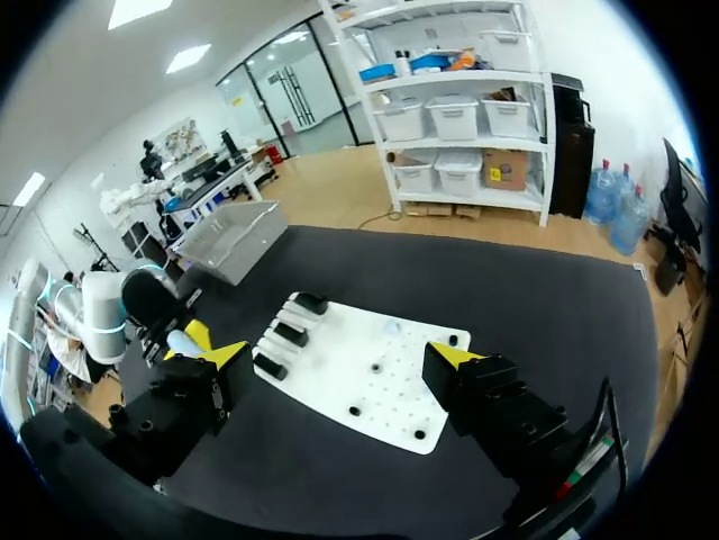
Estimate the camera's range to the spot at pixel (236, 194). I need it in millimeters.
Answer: 3579 mm
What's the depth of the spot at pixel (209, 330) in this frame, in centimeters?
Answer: 42.8 cm
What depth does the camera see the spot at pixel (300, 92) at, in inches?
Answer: 124.6 in
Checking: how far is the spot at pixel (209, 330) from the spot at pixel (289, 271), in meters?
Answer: 0.217 m
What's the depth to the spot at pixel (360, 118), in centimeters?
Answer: 314.6 cm
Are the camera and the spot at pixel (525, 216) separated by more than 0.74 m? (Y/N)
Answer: Y
